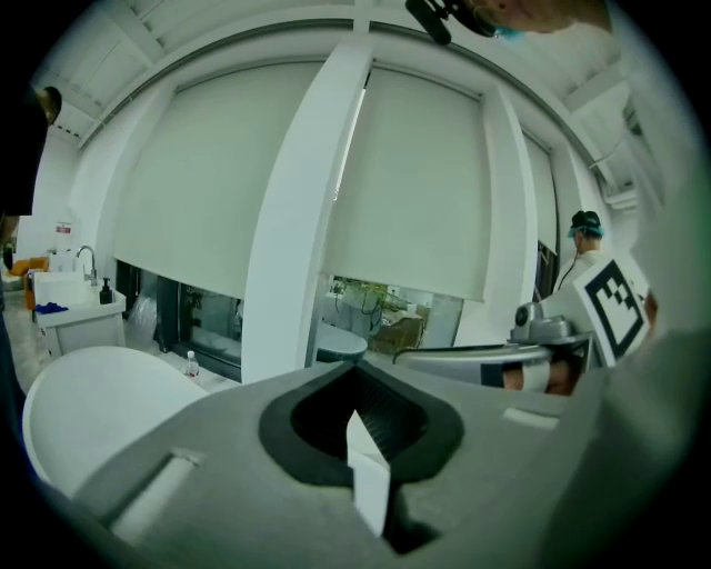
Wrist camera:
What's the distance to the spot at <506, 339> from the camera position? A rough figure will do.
554 millimeters

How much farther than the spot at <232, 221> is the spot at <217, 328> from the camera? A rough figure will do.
278 millimeters

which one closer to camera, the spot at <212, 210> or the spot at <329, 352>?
The spot at <212, 210>

